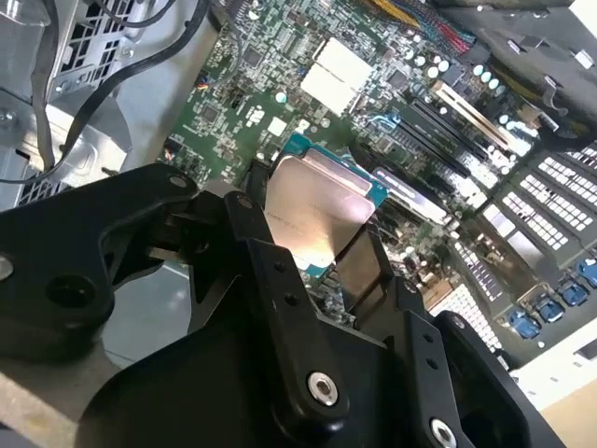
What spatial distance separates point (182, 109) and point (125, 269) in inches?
9.79

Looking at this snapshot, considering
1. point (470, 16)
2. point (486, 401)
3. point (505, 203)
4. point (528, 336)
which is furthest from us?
point (505, 203)

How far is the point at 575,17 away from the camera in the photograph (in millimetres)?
150

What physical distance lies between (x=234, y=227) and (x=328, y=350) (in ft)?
0.136

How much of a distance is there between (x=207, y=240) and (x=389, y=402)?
0.062 meters

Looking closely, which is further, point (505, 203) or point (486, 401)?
point (505, 203)

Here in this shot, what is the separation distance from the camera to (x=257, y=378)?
0.223 ft

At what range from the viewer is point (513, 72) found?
0.290 meters

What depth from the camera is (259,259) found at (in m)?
0.086

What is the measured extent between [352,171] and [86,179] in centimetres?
20.4

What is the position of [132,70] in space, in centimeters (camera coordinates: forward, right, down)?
(28.4, -12.8, -11.9)

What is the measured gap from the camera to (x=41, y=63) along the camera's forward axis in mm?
185

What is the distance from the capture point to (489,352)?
0.338 feet

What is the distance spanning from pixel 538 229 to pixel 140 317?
367 mm

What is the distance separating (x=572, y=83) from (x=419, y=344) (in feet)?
0.743

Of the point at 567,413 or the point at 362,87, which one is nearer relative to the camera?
the point at 362,87

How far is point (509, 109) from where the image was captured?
313 millimetres

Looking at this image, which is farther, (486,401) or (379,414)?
(486,401)

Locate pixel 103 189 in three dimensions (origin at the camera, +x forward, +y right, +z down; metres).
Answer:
(0.087, -0.046, -0.008)

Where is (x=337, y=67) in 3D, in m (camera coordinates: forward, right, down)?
(0.289, 0.031, -0.123)

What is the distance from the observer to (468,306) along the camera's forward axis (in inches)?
13.60

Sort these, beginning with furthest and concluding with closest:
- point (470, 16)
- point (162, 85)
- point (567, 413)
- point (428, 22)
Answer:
1. point (567, 413)
2. point (162, 85)
3. point (470, 16)
4. point (428, 22)

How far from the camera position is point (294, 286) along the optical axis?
0.276 ft
